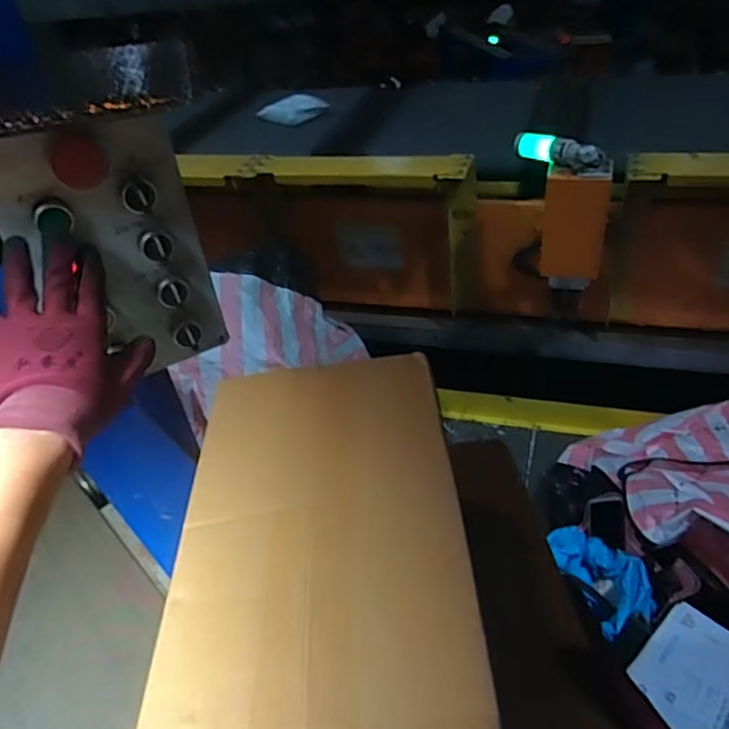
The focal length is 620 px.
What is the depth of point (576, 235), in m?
1.390
